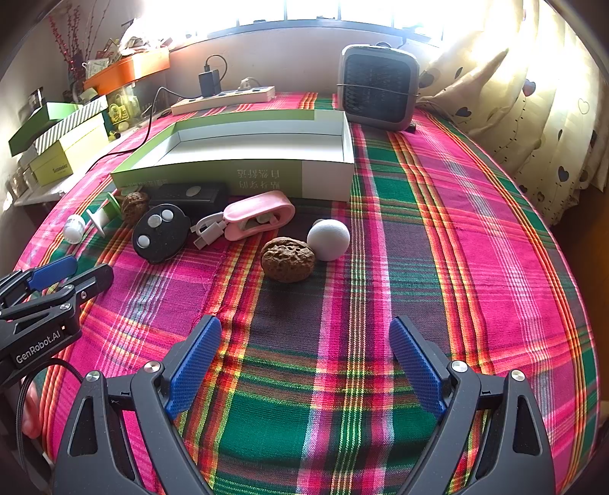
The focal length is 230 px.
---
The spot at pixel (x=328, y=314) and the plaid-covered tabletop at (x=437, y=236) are 11 centimeters apart.
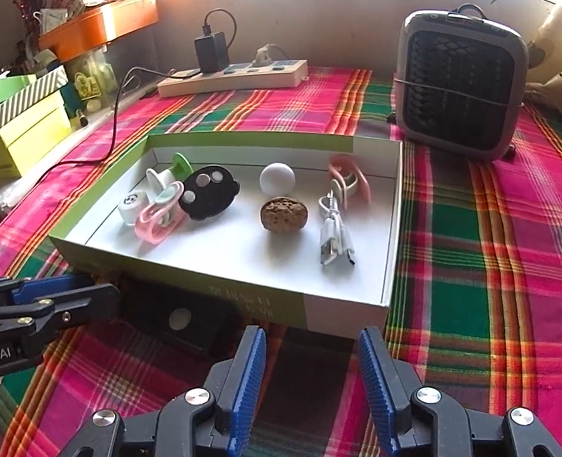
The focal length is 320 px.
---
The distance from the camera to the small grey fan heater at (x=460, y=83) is 21 centimeters.
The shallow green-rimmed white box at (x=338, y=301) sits 13 centimeters from the camera.
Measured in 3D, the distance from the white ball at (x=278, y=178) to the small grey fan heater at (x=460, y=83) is 17 centimeters.
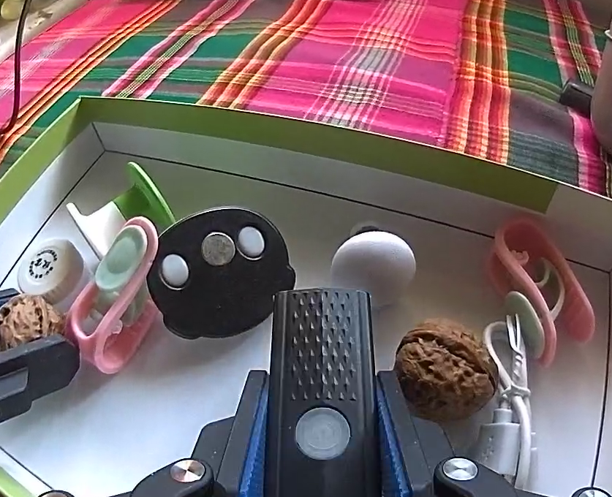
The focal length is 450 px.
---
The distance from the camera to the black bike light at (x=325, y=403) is 10 centimeters.
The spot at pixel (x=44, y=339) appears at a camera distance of 12 centimeters.
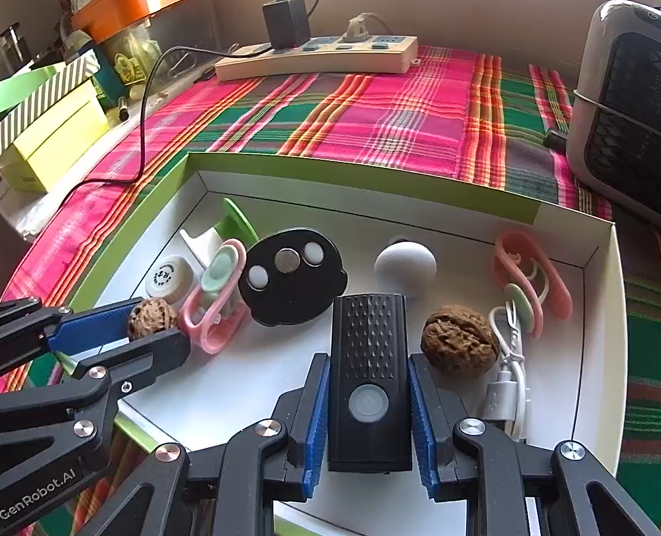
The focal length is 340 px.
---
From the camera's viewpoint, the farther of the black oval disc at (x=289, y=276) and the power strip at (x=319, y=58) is the power strip.
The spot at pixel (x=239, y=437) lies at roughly 7 centimeters from the camera.
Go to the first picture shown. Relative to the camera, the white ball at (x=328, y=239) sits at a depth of 13 centimeters.
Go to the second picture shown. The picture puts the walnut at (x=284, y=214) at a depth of 19 centimeters.
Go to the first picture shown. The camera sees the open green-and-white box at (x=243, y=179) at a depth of 17 centimeters.
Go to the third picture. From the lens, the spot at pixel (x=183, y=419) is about 13 centimeters away.
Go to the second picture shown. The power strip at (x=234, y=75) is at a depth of 44 centimeters.
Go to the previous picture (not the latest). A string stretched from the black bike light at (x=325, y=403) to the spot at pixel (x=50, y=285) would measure 10 centimeters.
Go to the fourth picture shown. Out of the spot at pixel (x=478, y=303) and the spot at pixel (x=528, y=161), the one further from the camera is the spot at pixel (x=528, y=161).
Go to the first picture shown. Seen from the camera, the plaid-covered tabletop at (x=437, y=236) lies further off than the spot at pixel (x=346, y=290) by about 3 centimeters.
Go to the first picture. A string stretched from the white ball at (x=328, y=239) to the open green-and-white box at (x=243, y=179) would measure 9 centimeters.
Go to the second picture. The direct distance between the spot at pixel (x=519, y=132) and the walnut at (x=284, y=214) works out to 33 centimeters.
